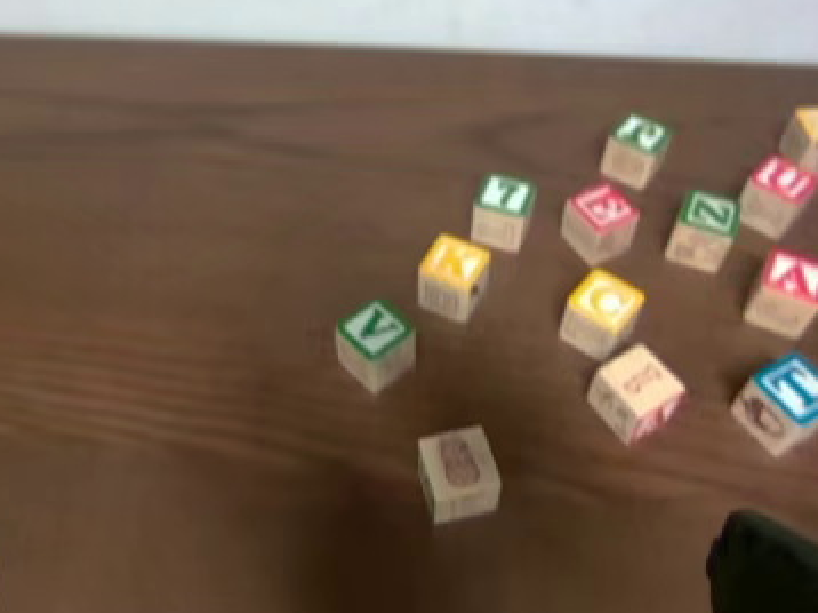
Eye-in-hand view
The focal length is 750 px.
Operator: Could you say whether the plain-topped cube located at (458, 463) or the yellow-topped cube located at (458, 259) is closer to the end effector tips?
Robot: The plain-topped cube.
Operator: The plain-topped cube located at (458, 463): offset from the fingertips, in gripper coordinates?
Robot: 5.1 cm right, then 14.1 cm down, then 19.2 cm forward.
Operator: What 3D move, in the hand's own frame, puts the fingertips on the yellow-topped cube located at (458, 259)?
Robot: 6.2 cm right, then 8.9 cm down, then 29.7 cm forward.
